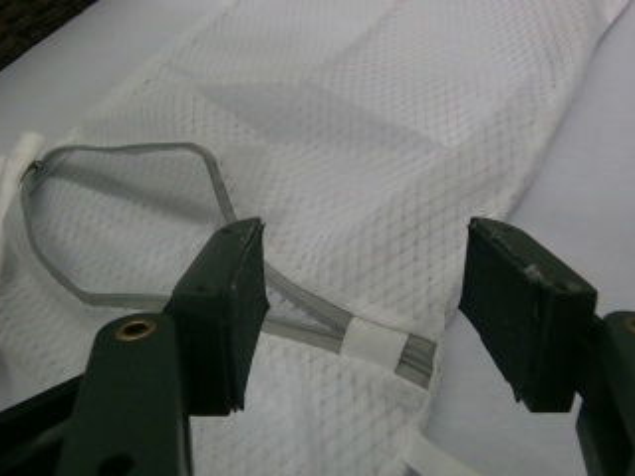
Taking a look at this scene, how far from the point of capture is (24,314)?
0.22 metres

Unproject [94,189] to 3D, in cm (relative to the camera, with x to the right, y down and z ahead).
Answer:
(-13.1, -2.9, 26.0)

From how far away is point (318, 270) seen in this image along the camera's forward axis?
196 mm

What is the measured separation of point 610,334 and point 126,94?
0.32 metres

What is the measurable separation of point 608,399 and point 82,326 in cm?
21.2

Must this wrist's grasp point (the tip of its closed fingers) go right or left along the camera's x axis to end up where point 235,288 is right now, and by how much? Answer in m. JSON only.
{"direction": "left", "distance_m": 0.029}

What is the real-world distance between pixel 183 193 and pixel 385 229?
116mm

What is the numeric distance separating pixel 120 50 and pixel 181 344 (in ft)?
1.14

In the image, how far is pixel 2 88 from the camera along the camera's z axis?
1.128ft

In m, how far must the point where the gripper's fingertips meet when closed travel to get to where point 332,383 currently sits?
0.08

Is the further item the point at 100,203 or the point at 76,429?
the point at 100,203

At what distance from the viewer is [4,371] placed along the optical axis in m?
0.20

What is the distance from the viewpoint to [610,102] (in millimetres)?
220

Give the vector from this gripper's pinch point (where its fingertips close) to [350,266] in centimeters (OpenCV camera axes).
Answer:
(0.0, 0.6, 8.1)

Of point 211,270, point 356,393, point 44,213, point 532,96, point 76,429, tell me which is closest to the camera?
point 76,429

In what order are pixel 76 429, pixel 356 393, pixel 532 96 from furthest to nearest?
pixel 532 96, pixel 356 393, pixel 76 429

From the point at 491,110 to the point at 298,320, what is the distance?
154mm

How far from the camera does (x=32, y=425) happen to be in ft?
0.22

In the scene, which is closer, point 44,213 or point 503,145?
point 503,145

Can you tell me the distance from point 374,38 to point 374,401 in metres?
0.23

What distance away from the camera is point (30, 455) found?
0.06 meters

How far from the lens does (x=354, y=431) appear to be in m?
0.16

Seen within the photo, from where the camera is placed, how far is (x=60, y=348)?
0.20 meters

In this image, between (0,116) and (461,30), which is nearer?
(461,30)

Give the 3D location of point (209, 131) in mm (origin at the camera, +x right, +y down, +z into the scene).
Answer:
(-62, -62, 254)

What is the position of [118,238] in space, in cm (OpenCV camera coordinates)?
(-10.7, 0.1, 23.7)

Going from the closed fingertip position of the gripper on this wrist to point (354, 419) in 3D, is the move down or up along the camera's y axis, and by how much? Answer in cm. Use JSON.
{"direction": "down", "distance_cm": 6.1}
